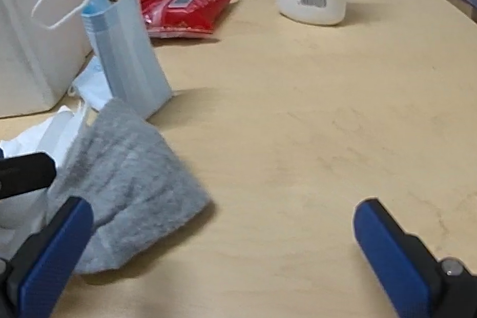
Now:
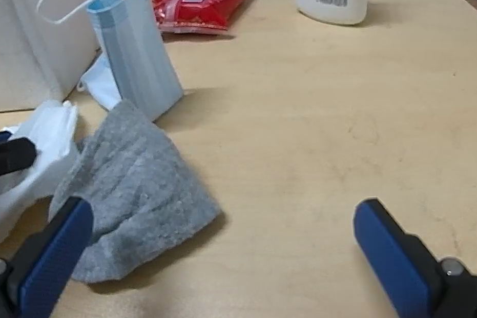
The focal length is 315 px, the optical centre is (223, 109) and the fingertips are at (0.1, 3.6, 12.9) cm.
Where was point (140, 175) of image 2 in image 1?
[133, 168]
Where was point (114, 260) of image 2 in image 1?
[112, 251]
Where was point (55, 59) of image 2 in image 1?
[47, 65]
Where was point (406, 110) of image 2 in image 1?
[388, 103]
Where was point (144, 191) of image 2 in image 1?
[137, 183]
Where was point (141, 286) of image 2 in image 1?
[137, 275]
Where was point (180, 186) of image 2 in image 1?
[172, 177]
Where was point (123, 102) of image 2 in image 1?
[115, 100]
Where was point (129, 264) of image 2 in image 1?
[126, 254]
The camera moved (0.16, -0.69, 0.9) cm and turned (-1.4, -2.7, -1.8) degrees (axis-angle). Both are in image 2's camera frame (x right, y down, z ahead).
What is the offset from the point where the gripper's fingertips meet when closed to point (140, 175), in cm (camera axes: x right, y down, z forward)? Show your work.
In image 1: (133, 168)
Lens distortion: small
Without the rotation = (133, 168) rotated by (1.4, 2.7, 1.8) degrees = (148, 157)
Shift in y = 157 - 175 = -18 px
Pixels from centre = 157 - 109 = 48 px
Depth = (focal length × move down - pixels from centre × move ahead) / shift = (315 × (-0.69) - 48 × 0.9) / (-18) = (-217.35 - 43.2) / (-18) = -260.55 / (-18) = 14.5 cm
Right of the camera = (x - centre x) × depth / focal length = (140 - 223) × 14.5 / 315 = -3.8 cm
Down from the camera = (y - centre y) × depth / focal length = (175 - 109) × 14.5 / 315 = 3.0 cm
From the fingertips = (right, down, depth) - fingertips = (-3.8, 3.0, 14.5) - (0.1, 3.6, 12.9) = (-3.9, -0.6, 1.6) cm
Between the fingers? no
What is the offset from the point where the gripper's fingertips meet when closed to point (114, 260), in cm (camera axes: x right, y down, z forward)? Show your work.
In image 1: (112, 251)
Lens distortion: too large to triangulate
Estimated depth ≈ 12.1 cm
Right of the camera ≈ -4.8 cm
Down from the camera ≈ 6.6 cm
From the fingertips = (right, down, depth) - fingertips = (-4.8, 6.6, 12.1) - (0.1, 3.6, 12.9) = (-4.9, 3.0, -0.8) cm
Between the fingers? no
